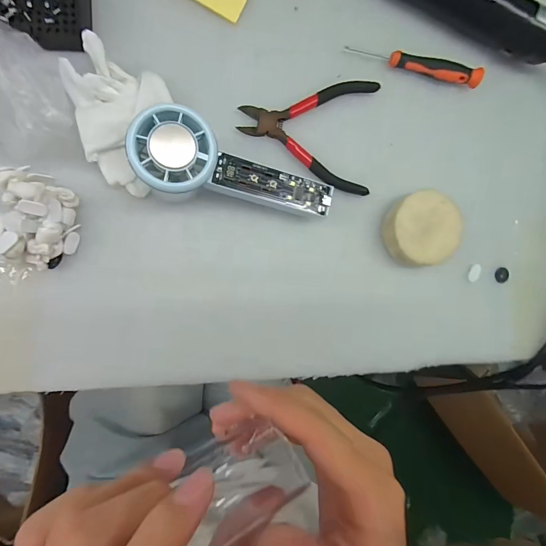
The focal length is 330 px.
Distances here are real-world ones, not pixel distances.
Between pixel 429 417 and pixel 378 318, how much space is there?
1304mm

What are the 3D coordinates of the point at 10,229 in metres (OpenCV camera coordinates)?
(-0.181, -0.030, 0.226)

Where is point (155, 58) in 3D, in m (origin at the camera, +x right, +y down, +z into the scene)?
(-0.094, -0.171, 0.262)

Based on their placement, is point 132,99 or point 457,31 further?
point 457,31

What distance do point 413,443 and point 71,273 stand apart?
151.9 cm

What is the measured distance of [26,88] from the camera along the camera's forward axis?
7.70 inches

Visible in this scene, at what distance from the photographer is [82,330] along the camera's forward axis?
26.3cm

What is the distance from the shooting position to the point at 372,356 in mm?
312

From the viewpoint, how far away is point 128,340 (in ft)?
0.899

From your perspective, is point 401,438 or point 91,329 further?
point 401,438

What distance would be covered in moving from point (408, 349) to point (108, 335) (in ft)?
0.866

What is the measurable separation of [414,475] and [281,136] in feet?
4.956

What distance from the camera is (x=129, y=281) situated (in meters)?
0.275

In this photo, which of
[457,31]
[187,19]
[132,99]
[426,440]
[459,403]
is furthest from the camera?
[426,440]

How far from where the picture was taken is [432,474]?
1.323 m

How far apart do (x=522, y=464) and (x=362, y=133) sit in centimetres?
90.2

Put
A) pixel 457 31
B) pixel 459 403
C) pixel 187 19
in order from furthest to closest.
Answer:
pixel 459 403 > pixel 457 31 > pixel 187 19

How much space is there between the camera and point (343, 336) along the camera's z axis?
306 mm

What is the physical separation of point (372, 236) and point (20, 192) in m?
0.273

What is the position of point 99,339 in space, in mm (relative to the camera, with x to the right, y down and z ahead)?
(-140, 53, 267)

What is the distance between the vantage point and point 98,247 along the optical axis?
265 mm

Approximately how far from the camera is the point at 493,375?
0.375 metres

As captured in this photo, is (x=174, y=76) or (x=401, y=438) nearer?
(x=174, y=76)
